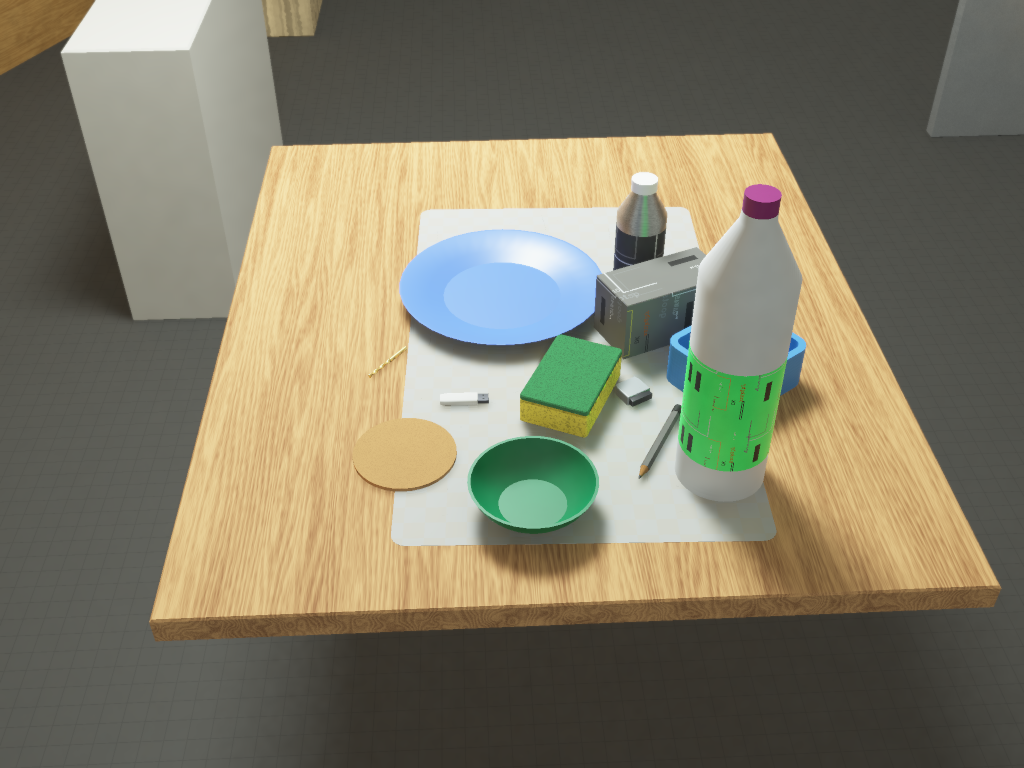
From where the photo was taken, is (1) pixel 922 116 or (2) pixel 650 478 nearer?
(2) pixel 650 478

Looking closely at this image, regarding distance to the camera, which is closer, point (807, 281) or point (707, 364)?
point (707, 364)

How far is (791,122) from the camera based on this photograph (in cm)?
334.8

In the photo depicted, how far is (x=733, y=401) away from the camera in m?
0.983

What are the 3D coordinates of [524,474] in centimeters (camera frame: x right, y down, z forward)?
(1.2, 8.9, 108.2)

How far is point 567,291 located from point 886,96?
2.559 metres

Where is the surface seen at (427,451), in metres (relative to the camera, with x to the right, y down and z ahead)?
(-0.085, 0.068, 1.112)

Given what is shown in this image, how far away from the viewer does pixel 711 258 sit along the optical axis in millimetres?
938

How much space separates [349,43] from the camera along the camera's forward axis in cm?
383.0

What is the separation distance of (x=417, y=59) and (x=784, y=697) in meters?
2.635

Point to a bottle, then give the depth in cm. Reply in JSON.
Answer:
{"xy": [738, 353], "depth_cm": 94.9}

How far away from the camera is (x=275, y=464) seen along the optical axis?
110.5cm

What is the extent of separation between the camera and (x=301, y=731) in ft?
5.649

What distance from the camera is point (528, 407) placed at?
113.6 cm

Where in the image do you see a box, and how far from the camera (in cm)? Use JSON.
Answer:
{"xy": [647, 302], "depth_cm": 119.7}

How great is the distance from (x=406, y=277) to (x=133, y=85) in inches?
46.28

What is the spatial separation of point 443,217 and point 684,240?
1.050 feet

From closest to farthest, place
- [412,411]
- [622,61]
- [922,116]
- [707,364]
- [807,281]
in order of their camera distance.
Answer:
[707,364] → [412,411] → [807,281] → [922,116] → [622,61]

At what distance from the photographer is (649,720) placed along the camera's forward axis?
1.735 metres
